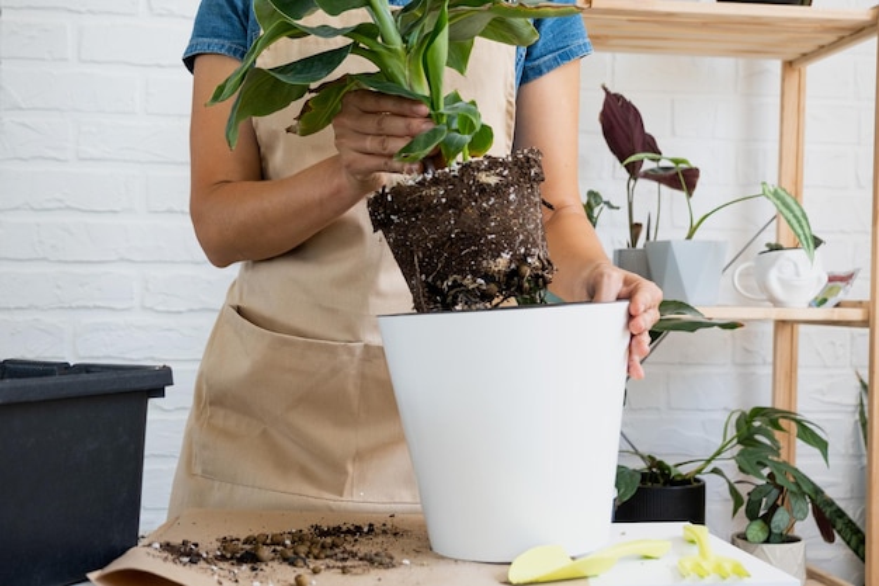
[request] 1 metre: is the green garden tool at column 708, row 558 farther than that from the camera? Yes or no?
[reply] Yes
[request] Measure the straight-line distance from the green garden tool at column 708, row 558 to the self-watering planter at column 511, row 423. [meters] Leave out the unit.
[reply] 0.22
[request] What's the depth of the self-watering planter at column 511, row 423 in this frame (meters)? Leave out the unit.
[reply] 1.51
